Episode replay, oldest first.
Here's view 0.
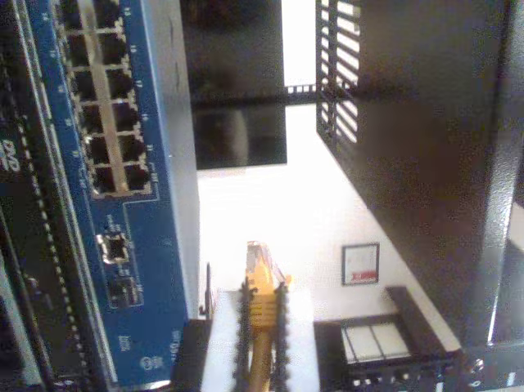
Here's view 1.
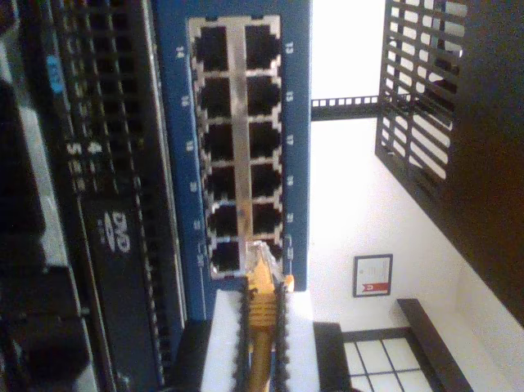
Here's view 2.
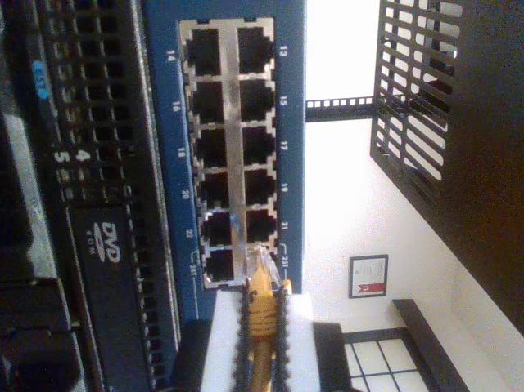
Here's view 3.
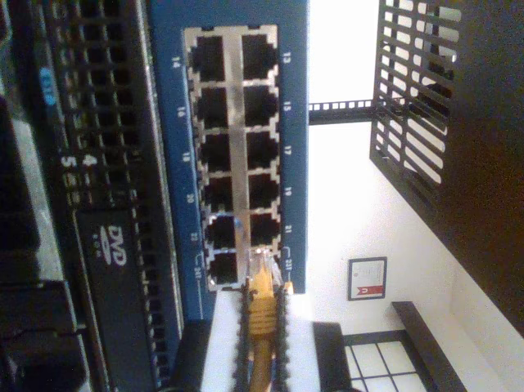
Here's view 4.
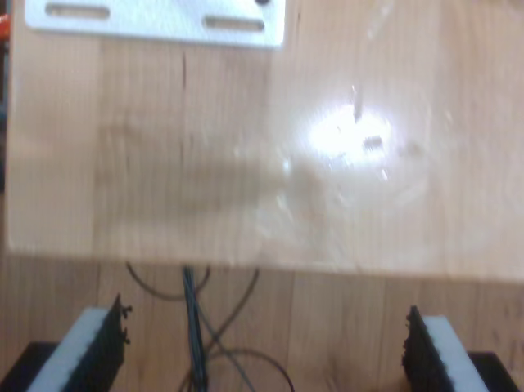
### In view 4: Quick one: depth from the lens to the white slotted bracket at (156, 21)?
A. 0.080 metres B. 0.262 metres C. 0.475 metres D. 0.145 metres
B

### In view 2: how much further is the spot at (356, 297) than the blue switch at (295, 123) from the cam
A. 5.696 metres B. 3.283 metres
B

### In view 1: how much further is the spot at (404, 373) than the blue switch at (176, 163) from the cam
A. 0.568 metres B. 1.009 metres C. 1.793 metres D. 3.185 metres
D

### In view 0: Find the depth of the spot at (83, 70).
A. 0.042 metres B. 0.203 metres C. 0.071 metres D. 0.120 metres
B

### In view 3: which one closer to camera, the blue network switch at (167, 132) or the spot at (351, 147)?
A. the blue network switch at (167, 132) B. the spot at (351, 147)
A

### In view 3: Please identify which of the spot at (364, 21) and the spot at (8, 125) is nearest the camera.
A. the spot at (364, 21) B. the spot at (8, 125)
B

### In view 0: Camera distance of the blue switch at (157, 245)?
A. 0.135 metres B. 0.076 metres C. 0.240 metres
C

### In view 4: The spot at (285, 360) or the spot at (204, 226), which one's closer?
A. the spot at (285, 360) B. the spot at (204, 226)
B

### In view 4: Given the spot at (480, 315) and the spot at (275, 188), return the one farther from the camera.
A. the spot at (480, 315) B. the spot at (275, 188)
A

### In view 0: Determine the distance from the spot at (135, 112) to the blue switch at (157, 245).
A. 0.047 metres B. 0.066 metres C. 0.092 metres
B

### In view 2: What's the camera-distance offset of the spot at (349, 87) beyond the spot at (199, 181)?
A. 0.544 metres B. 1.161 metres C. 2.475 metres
C

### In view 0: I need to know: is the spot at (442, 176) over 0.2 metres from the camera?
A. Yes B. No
A

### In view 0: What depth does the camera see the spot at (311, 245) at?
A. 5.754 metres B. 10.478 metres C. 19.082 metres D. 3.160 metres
D

